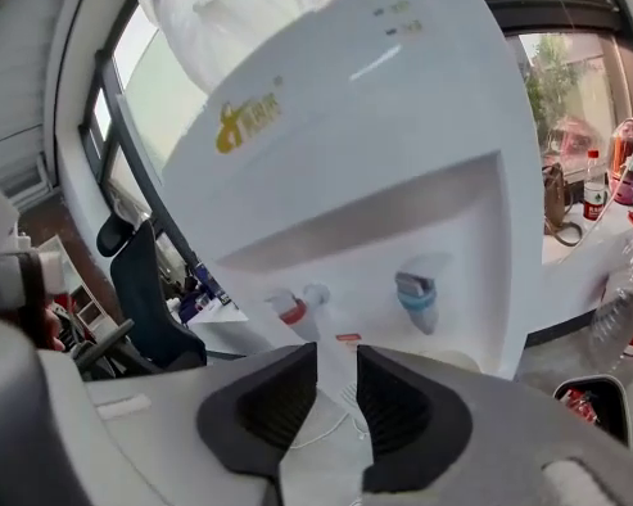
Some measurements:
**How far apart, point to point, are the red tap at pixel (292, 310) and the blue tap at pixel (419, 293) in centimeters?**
That's roughly 10.7 cm.

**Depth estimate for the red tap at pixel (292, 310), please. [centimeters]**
Roughly 16.7 cm from the viewpoint.

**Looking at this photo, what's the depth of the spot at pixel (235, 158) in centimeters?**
It's about 11.5 cm away.

